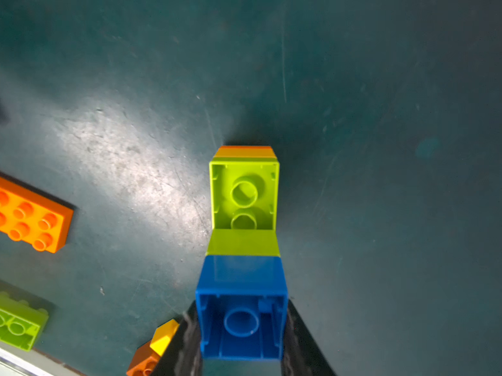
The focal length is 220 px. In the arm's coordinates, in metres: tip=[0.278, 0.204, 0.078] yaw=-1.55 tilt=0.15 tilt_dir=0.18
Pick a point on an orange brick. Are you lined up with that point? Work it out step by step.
Orange brick: pixel (10, 210)
Where the gripper would land: (238, 312)
Error right in the image ≈ -0.158 m
Error up in the image ≈ 0.017 m
Image right, in the arm's axes = (cos(yaw), sin(yaw)) = (cos(-1.55), sin(-1.55)) = (0.021, -1.000)
Image up, in the arm's axes = (-sin(yaw), cos(yaw)) = (1.000, 0.021)
Move = error right * image right + error up * image up = -0.158 * (0.021, -1.000) + 0.017 * (1.000, 0.021) = (0.014, 0.158) m
Target = tip + move = (0.278, 0.204) + (0.014, 0.158) = (0.292, 0.362) m
Distance to move = sqrt(0.014^2 + 0.158^2) = 0.159 m
Lined up (within 0.02 m)? 0.159 >= 0.02, so no
